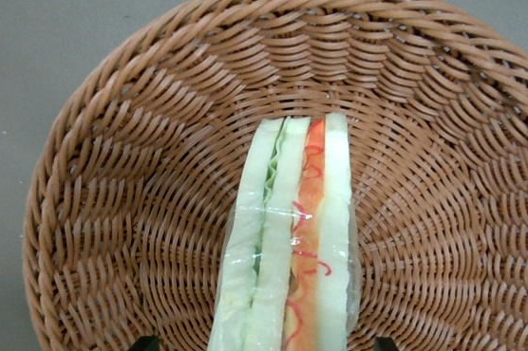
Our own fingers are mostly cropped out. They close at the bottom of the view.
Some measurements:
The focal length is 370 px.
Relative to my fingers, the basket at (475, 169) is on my right.
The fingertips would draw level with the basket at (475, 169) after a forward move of 60 millimeters.
